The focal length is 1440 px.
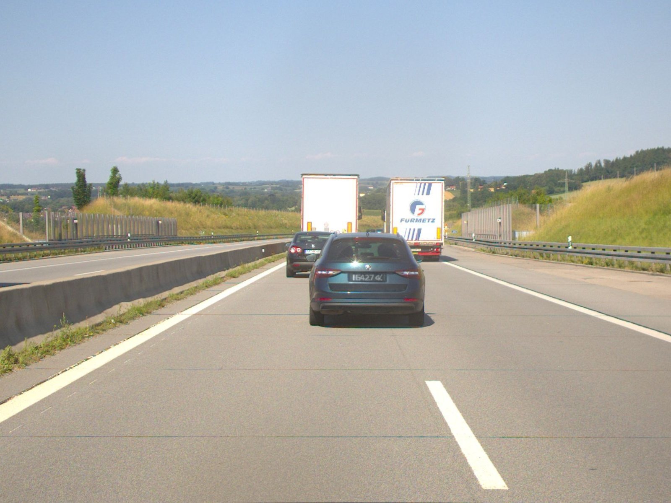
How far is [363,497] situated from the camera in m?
8.28

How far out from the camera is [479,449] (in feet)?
32.6

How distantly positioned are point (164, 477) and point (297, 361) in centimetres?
765

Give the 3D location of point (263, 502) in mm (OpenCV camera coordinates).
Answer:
(-396, 1385, 7984)

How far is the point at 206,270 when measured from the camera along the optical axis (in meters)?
37.4

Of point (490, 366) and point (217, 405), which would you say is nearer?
point (217, 405)

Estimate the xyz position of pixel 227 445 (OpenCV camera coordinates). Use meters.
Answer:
(-0.75, 1.35, 10.08)

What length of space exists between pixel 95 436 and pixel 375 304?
32.4 feet

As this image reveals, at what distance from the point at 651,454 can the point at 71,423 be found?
441 centimetres

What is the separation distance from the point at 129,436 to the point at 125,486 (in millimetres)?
2077

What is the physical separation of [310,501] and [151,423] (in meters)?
3.38

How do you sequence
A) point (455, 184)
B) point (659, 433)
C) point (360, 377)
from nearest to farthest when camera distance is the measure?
point (659, 433) → point (360, 377) → point (455, 184)

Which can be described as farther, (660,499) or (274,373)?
(274,373)

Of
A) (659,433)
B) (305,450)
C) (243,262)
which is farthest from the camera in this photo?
(243,262)

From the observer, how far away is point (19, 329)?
55.2ft

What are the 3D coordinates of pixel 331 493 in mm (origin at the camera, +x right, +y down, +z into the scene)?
(-23, 1385, 8265)

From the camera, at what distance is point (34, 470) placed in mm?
9040

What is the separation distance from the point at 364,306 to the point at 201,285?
15.4 m

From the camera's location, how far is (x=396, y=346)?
733 inches

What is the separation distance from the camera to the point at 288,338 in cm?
1987

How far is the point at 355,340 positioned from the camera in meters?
19.5

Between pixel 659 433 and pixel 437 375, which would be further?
pixel 437 375

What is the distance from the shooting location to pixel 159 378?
14583 mm
